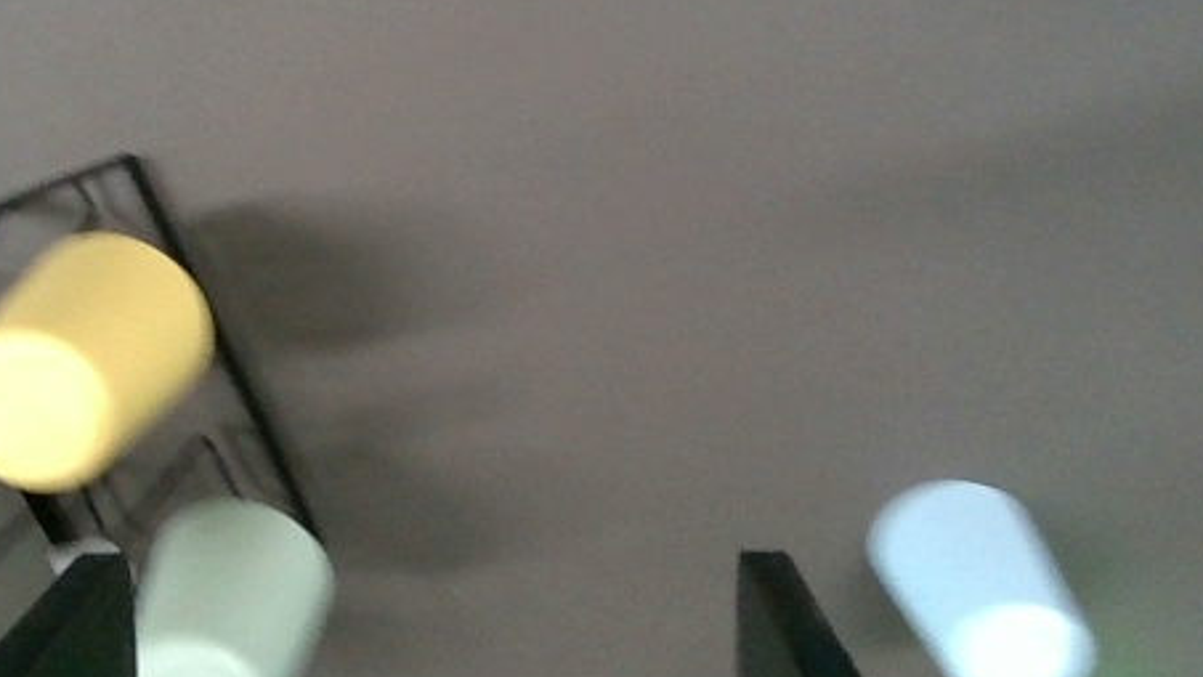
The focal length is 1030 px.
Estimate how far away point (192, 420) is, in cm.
51.4
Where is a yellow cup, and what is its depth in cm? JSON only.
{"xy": [99, 335], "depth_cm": 35.8}
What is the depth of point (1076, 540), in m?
0.532
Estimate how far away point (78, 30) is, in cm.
45.0
